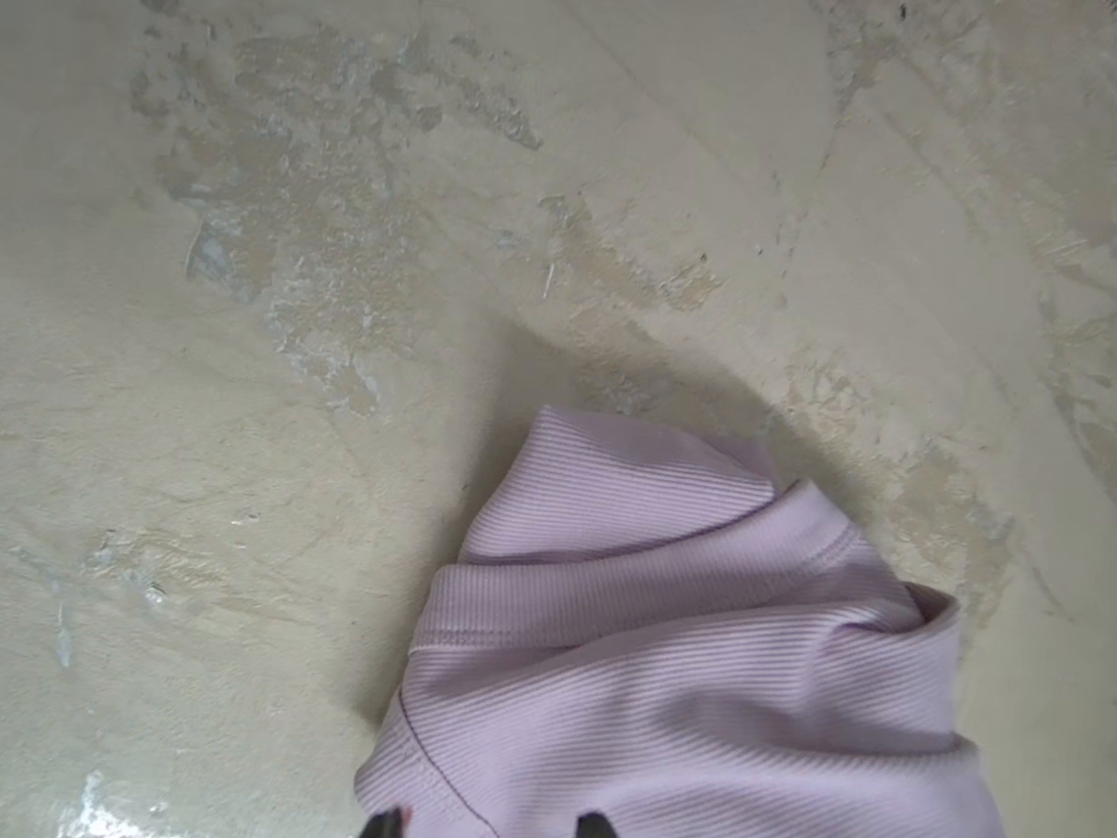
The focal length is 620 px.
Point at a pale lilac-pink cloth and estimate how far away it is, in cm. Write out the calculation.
Location: (679, 662)
Opposite edges: (379, 737), (959, 737)
Size in pixels = 959 - 379 = 580 px
Actual size ~ 16.8 cm
Depth = focal length * actual size / size in pixels = 620 * 16.8 / 580 = 18.0 cm
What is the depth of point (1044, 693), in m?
0.284
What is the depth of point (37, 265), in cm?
18.3
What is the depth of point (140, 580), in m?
0.190
